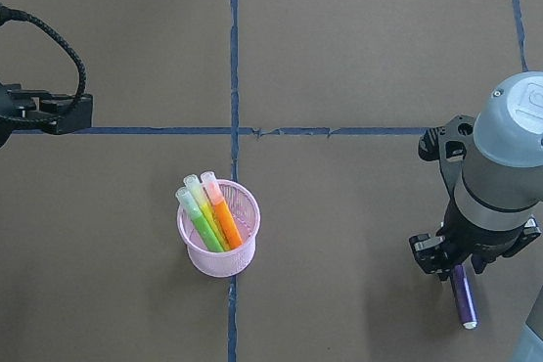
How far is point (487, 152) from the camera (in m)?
0.55
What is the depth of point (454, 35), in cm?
95.2
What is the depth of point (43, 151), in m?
0.89
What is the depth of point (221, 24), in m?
0.95
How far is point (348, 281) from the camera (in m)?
0.83
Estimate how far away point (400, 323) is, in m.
0.81
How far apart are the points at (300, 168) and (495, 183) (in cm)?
34.3
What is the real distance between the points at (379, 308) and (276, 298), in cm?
12.3
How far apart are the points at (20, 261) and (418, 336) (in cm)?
48.6
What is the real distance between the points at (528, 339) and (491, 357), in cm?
26.7
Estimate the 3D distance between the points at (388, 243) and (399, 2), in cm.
36.4
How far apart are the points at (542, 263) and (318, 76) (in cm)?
37.4
